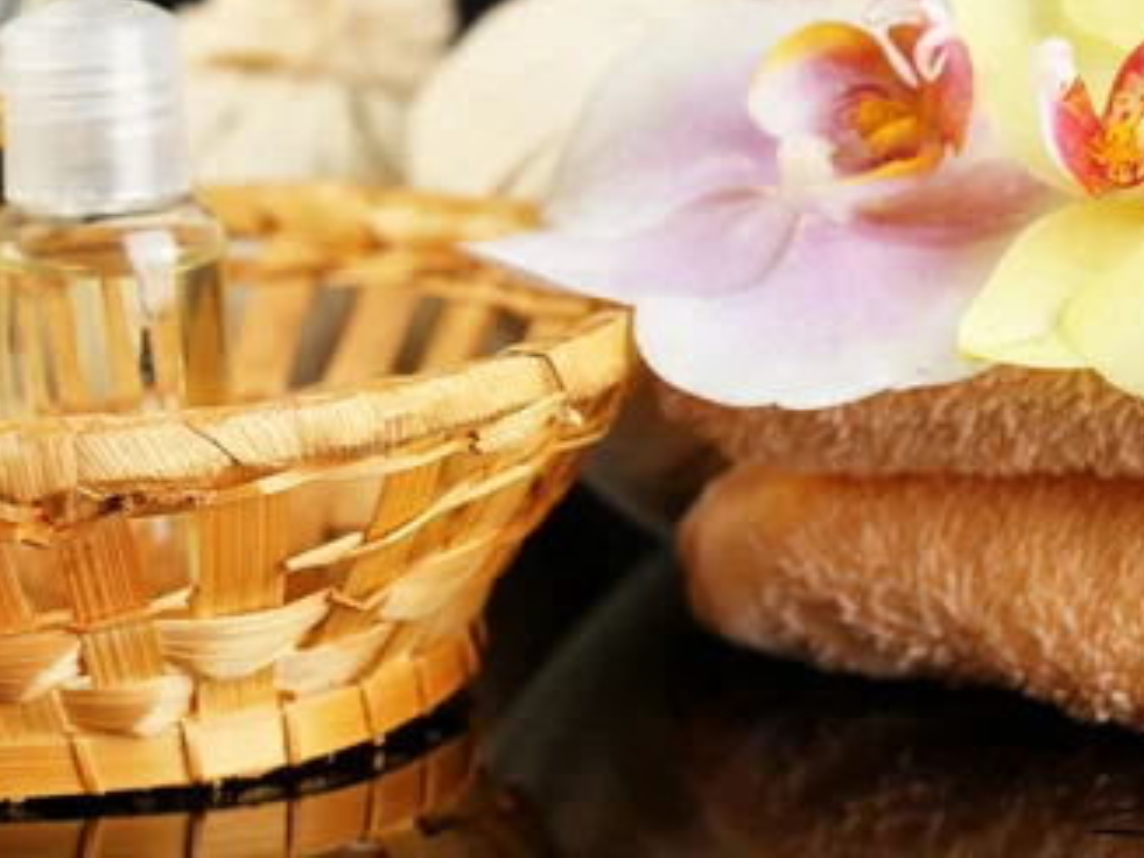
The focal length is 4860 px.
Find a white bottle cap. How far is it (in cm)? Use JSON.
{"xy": [92, 106], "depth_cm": 65.2}
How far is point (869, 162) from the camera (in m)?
0.679
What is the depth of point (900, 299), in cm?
65.7
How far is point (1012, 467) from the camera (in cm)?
66.5
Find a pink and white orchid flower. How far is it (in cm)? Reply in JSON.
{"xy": [785, 204], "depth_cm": 68.3}
